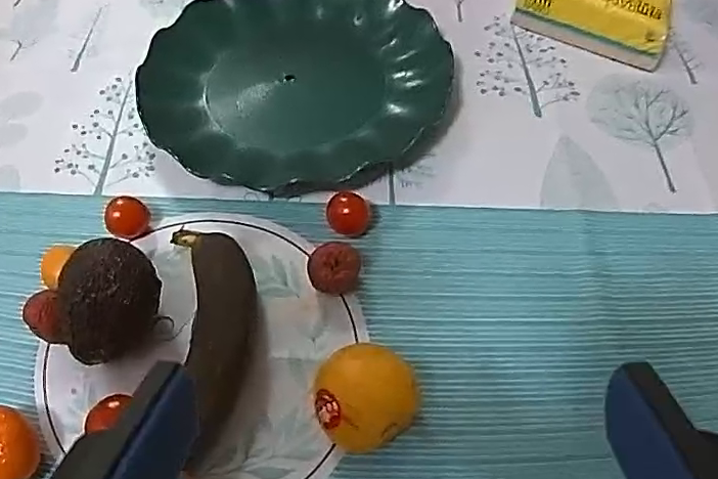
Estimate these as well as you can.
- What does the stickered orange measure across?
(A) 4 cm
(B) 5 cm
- B
